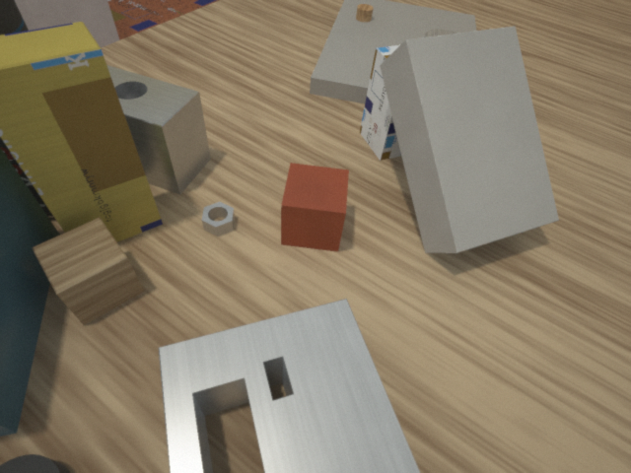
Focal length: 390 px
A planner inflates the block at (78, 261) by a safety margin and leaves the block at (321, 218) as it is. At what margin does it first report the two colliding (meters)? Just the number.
0.09
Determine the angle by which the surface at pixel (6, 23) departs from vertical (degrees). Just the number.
0
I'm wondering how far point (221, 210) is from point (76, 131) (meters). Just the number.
0.10
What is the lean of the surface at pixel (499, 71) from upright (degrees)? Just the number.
52
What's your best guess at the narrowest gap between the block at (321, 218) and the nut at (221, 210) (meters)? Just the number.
0.03
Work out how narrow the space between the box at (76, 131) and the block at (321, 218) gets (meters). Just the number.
0.08
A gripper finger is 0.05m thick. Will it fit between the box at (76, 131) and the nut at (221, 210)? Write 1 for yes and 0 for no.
0
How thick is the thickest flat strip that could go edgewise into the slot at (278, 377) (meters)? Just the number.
0.01
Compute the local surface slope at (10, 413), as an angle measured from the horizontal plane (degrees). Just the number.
90
